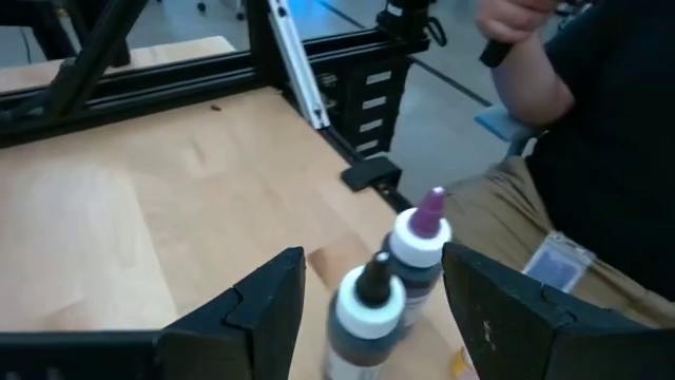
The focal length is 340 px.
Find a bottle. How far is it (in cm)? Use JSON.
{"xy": [364, 326], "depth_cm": 13.1}
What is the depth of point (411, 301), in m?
0.182
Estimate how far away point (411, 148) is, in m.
1.580
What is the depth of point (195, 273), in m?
0.242
